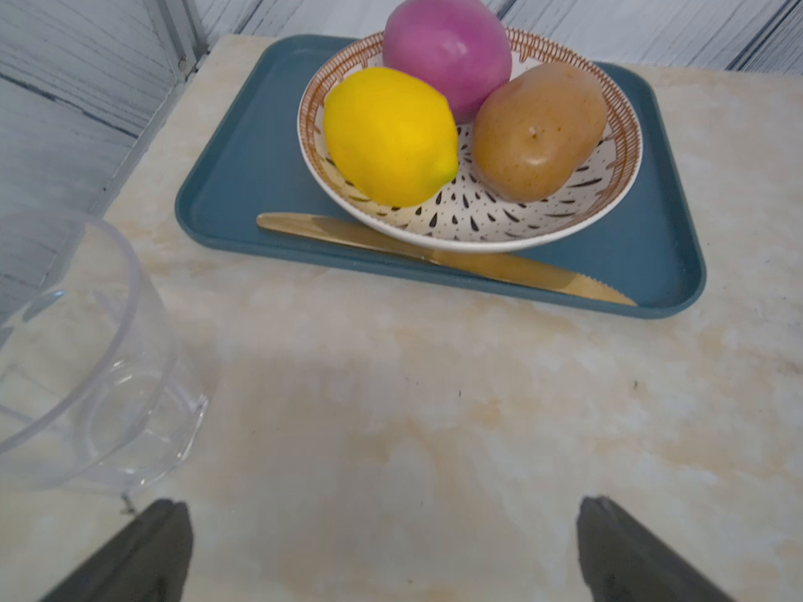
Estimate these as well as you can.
Alignment to the small white patterned ceramic bowl @ x=463, y=219, two components please: lateral and vertical. A rough figure will do.

6 centimetres to the right, 1 centimetre up

Distance of the small white patterned ceramic bowl @ x=463, y=219 from the lens? A rough figure will do.

24 centimetres

